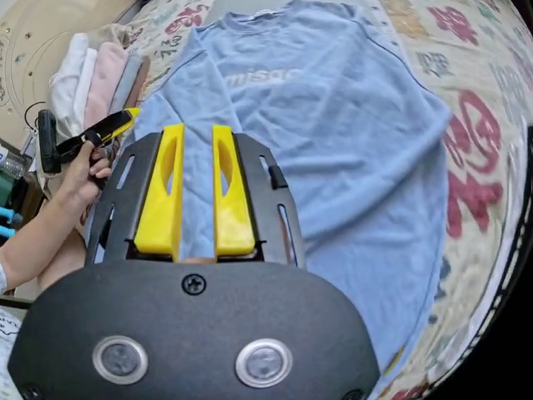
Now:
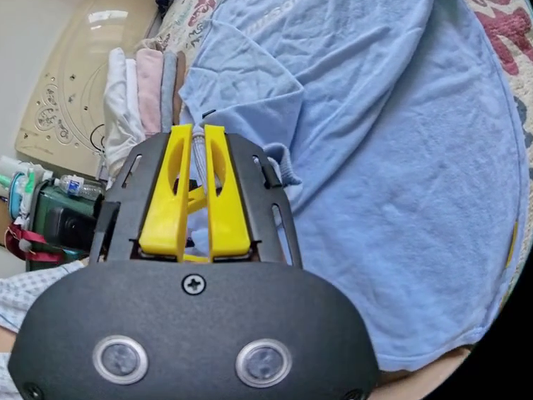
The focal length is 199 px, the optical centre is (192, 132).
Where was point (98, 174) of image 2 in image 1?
[24, 149]
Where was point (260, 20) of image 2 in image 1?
[242, 75]
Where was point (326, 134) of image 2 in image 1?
hidden
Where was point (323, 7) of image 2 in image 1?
[312, 103]
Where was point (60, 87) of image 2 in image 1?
[12, 42]
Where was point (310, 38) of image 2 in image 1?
[286, 130]
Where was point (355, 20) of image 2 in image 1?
[337, 135]
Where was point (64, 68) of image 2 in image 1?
[24, 21]
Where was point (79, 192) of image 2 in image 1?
[0, 166]
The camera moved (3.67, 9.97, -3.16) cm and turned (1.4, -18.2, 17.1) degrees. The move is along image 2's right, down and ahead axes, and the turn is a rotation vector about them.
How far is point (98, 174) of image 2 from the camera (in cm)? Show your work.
Same point in image 1: (24, 149)
Lens distortion: too large to triangulate
Depth ≈ 131.0 cm
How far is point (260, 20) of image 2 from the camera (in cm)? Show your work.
Same point in image 1: (242, 75)
Lens distortion: too large to triangulate
Depth ≈ 40.9 cm
